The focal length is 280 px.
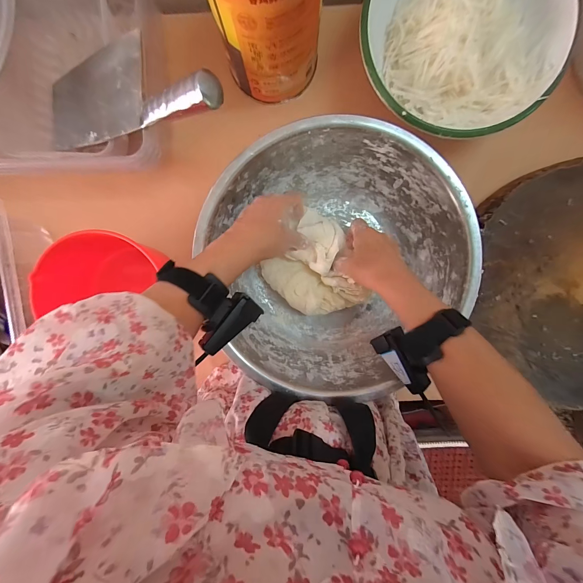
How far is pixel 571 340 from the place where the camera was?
1.357 ft

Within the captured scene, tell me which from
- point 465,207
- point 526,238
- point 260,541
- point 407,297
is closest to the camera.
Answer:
point 260,541

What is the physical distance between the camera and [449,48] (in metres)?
0.31

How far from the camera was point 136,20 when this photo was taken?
31.7 cm

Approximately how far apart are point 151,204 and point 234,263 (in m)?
0.26

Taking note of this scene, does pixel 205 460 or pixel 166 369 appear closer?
pixel 205 460

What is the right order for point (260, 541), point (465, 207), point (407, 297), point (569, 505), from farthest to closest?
point (465, 207) > point (407, 297) > point (569, 505) > point (260, 541)

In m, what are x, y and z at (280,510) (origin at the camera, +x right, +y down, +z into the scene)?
(-0.006, 0.122, 0.157)

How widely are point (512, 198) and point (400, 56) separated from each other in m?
0.24

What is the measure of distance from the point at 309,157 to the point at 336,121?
6.2 cm

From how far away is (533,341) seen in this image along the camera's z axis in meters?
0.42

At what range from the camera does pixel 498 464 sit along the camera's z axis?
222 mm

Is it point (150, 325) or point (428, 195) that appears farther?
point (428, 195)

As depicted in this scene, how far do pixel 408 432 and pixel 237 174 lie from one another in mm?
413

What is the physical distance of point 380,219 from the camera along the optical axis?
0.44 metres

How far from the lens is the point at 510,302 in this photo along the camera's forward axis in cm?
41.0

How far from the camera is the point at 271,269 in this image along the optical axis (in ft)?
1.36

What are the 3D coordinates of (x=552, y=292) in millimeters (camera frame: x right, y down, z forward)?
(378, 1, 410)

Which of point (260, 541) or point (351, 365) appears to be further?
point (351, 365)

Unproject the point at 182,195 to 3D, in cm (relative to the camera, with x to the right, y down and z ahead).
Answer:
(-17.9, -15.9, 46.8)

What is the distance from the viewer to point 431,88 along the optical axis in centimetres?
34.5

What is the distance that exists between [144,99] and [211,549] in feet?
1.32

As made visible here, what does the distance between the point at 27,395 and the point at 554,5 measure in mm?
620
